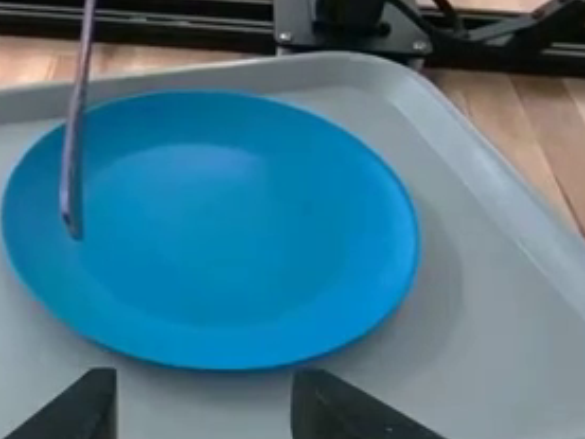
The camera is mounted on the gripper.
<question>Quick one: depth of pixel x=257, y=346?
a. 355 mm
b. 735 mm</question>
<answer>a</answer>
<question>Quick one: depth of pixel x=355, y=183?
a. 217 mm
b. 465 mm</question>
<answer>b</answer>
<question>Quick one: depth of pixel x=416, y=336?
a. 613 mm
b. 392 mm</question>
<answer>b</answer>
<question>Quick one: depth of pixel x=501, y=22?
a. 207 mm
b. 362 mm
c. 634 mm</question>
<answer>c</answer>
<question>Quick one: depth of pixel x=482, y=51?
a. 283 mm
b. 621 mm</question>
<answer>b</answer>
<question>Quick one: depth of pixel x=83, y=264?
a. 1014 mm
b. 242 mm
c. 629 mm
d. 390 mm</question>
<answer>d</answer>
